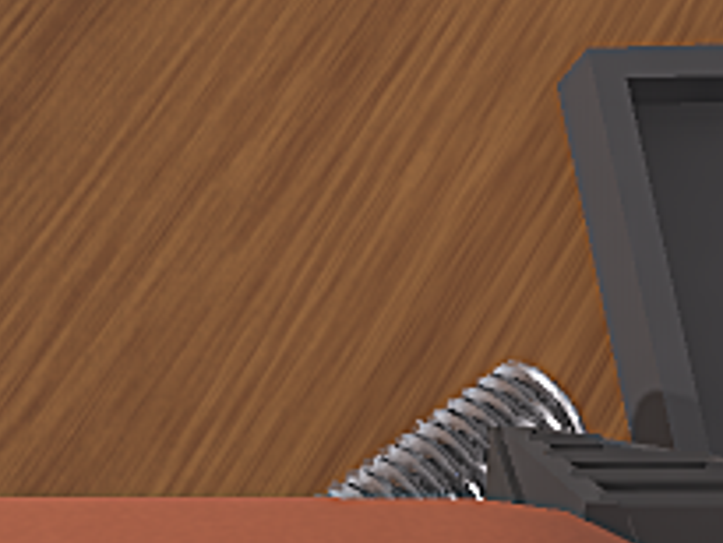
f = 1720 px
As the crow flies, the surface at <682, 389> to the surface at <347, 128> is 0.068 m.
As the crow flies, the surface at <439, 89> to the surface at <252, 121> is 0.033 m.
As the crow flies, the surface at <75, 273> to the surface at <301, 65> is 0.054 m.
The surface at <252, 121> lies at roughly 0.278 m from the camera.
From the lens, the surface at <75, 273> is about 0.261 m away.
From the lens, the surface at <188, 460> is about 0.255 m away.
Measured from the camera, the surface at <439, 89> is 0.290 m away.
